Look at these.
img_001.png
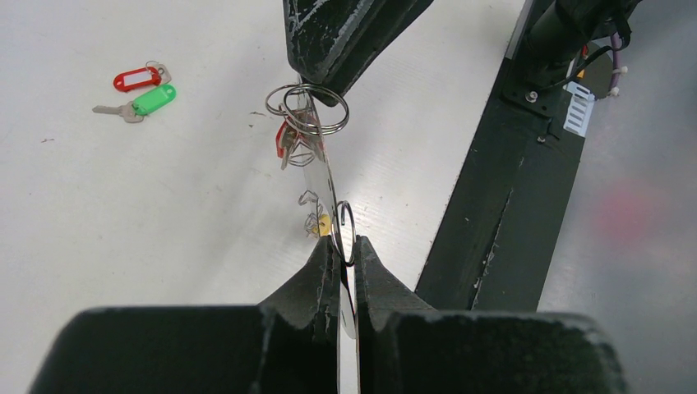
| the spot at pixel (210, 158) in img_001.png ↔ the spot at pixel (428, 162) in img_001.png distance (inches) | 9 |
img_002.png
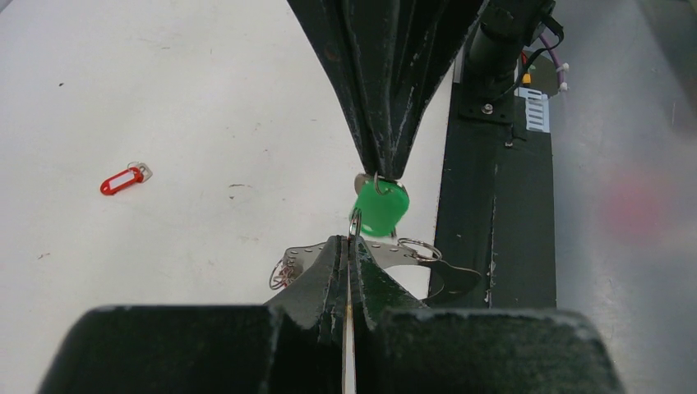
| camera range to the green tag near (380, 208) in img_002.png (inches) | 6 |
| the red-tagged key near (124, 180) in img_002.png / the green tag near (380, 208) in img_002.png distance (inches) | 15 |
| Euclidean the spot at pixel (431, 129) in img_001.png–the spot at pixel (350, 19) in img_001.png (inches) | 12 |
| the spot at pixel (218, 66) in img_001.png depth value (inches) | 16 |
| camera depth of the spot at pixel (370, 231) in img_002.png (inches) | 6 |
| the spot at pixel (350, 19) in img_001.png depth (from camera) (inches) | 5 |
